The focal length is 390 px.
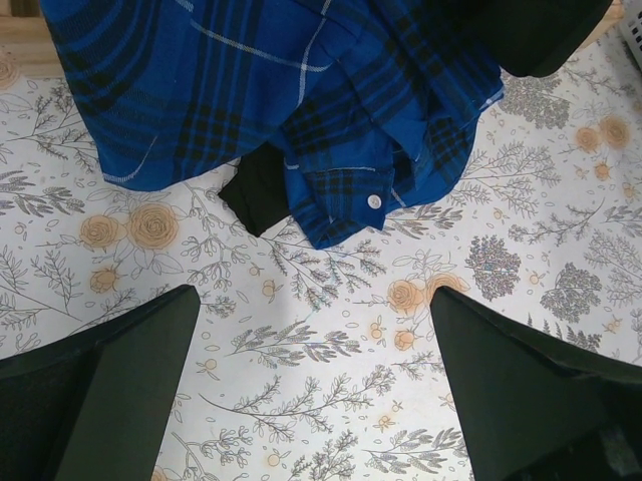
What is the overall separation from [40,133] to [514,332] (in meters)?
0.369

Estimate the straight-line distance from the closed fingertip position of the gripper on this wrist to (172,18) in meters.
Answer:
0.127

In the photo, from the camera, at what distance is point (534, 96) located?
421 millimetres

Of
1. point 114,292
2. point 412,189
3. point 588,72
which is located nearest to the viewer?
point 114,292

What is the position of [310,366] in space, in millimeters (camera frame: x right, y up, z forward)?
(-11, -100, 323)

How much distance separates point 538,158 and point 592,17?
0.892 feet

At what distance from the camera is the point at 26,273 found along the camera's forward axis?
0.960ft

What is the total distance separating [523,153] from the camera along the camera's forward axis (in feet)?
1.327

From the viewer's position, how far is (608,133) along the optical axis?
0.433 m

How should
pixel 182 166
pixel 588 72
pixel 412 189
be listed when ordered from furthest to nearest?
pixel 588 72 > pixel 412 189 > pixel 182 166

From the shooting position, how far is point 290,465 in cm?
30.6

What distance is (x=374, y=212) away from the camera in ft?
1.018

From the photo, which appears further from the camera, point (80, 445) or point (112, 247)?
point (112, 247)

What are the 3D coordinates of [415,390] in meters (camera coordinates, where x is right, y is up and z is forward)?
(0.080, -0.125, 0.337)

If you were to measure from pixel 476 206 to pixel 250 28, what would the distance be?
26.1 cm

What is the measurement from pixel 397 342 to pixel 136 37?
0.290 m

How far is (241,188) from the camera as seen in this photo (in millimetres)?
324

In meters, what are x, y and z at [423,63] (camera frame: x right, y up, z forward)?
(0.059, 0.106, 0.225)

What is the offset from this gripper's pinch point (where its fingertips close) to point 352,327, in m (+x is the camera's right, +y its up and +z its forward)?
(0.029, -0.051, 0.186)

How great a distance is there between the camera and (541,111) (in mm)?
420

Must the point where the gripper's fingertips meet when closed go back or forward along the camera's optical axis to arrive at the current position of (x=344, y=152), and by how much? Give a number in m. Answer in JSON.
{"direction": "forward", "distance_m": 0.123}

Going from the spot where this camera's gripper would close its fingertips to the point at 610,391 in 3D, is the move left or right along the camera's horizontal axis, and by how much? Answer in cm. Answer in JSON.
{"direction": "right", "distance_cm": 4.8}

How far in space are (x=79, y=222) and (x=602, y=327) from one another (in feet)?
1.609

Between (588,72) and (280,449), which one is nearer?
(280,449)

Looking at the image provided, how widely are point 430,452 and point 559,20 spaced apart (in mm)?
319

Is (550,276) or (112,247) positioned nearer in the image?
(112,247)

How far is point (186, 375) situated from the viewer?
0.303m
